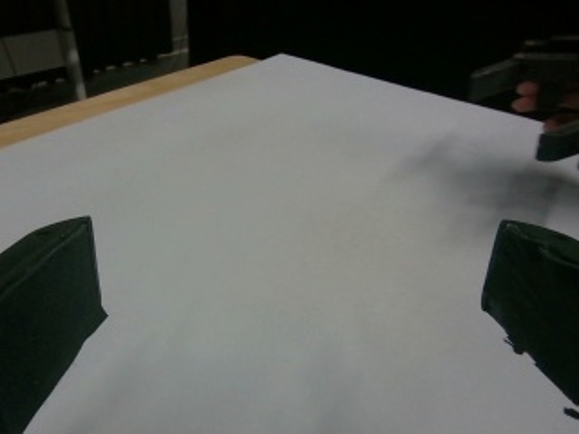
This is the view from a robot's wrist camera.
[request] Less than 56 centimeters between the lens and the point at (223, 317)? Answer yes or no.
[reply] Yes
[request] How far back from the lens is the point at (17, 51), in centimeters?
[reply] About 145.7 centimeters
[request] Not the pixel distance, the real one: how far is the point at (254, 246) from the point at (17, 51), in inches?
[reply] About 67.5 inches
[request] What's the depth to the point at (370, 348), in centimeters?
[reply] About 23.2 centimeters
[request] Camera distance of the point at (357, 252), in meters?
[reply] About 0.298 meters
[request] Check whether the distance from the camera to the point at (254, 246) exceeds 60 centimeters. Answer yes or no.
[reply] No
